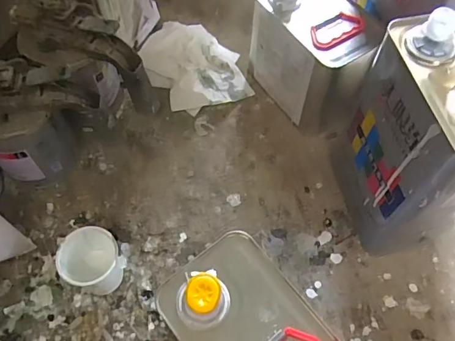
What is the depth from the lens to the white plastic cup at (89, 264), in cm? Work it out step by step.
Edge pixels: (94, 226), (94, 294)
Real size parallel to the image plane ≈ 8.5 cm
Size in pixels = 294 − 226 = 68 px
Focal length ≈ 440 px
Distance = focal length × real size ÷ size in pixels = 440 × 8.5 ÷ 68 = 55.0 cm
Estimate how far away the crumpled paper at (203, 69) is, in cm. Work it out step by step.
Edge pixels: (163, 23), (198, 111)
Real size parallel to the image plane ≈ 15.7 cm
Size in pixels = √((198 − 163)² + (111 − 23)²) = 95 px
Distance = focal length × real size ÷ size in pixels = 440 × 15.7 ÷ 95 = 72.7 cm
